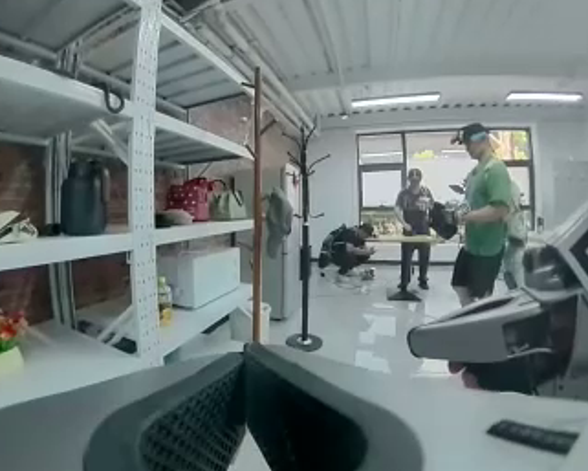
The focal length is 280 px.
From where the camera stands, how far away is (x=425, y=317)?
9.173 ft

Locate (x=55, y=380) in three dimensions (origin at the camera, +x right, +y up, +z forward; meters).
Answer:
(-0.677, -0.447, 0.580)

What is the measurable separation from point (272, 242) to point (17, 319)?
0.961 metres

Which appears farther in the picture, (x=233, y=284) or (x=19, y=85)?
(x=233, y=284)

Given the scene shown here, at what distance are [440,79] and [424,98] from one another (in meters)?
0.327

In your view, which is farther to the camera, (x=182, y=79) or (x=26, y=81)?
(x=182, y=79)

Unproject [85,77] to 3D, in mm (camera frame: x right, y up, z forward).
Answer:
(-1044, 819, 1037)

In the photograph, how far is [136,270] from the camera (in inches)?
30.64

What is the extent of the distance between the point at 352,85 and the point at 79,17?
3.310 m

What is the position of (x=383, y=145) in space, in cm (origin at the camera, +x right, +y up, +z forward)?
(180.2, 174.3, 530.0)

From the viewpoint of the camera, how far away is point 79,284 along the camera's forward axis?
3.739 ft

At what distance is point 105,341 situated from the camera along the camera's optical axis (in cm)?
88.7

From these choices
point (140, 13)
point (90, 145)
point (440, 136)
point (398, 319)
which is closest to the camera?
point (140, 13)

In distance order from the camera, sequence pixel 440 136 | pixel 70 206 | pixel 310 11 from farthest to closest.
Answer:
pixel 440 136
pixel 310 11
pixel 70 206

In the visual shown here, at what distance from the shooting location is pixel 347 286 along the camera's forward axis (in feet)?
13.010

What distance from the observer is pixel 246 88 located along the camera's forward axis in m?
1.535

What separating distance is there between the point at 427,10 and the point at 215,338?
133.94 inches

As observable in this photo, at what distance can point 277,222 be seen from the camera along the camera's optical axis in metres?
1.116

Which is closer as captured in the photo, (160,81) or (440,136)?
(160,81)

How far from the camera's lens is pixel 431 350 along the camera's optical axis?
207mm

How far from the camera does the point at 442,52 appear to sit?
283.0 centimetres

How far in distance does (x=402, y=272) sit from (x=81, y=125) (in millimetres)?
3616

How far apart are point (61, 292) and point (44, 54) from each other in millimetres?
1115
